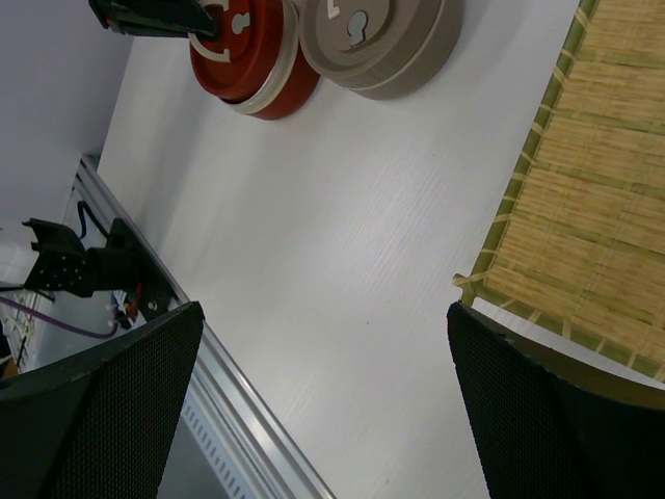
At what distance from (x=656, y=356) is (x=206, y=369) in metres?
0.443

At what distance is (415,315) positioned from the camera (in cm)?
32.9

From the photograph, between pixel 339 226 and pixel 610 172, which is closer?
pixel 610 172

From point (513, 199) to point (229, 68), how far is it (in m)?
0.273

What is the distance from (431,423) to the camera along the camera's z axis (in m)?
0.318

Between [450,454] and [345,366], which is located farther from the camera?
[345,366]

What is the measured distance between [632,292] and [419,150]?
6.94 inches

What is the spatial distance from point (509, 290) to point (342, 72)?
0.638 ft

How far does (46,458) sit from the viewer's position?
0.069 m

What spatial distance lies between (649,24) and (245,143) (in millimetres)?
366

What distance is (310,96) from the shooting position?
15.91 inches

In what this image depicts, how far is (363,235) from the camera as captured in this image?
0.362m

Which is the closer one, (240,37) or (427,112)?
(427,112)

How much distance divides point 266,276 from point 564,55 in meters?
0.323

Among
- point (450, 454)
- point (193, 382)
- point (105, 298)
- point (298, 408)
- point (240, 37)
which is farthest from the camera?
point (105, 298)

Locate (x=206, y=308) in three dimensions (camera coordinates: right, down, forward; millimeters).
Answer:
(-158, 69, 509)

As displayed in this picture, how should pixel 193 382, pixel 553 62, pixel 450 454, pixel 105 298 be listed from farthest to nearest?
pixel 105 298 → pixel 193 382 → pixel 450 454 → pixel 553 62

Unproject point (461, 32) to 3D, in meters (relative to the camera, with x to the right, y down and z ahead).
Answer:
(0.099, -0.168, 0.308)

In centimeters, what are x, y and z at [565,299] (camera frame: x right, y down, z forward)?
(14.6, 2.9, 25.2)

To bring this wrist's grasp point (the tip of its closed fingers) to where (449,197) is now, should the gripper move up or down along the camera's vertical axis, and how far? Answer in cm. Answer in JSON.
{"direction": "up", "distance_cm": 6.3}

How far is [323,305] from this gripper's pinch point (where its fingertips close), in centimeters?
24.2

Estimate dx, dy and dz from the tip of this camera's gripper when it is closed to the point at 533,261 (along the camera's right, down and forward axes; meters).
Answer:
(0.134, -0.015, 0.114)

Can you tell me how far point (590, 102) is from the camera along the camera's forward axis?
24.7cm

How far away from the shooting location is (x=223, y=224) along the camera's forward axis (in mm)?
489

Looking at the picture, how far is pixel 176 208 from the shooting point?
21.96 inches

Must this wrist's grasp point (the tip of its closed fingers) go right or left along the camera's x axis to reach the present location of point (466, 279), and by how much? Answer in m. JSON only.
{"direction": "right", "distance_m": 0.093}

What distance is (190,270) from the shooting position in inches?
20.98
